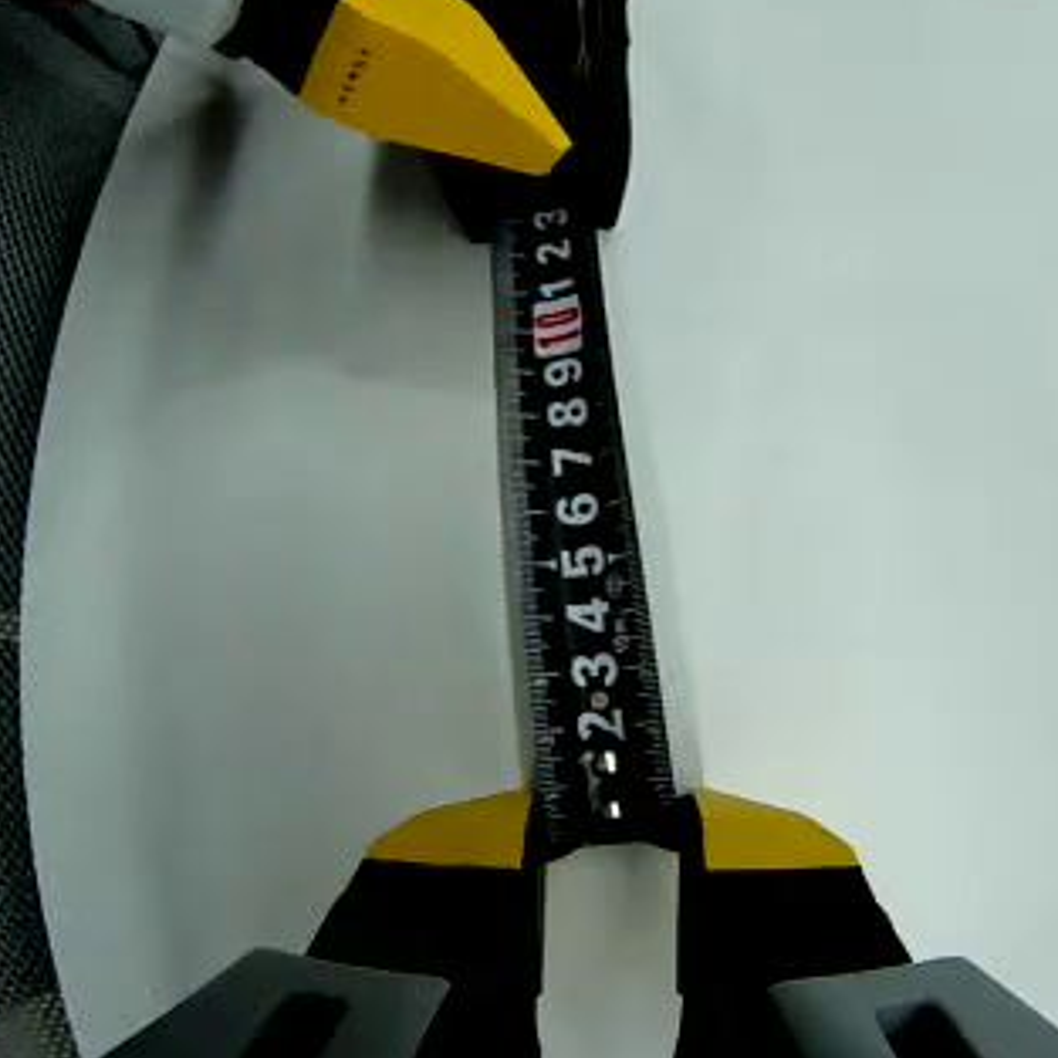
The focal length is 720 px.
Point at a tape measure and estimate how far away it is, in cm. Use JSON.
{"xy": [599, 758], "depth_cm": 10.9}
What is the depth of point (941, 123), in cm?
17.8
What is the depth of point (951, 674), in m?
0.132
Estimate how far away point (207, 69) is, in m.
0.203
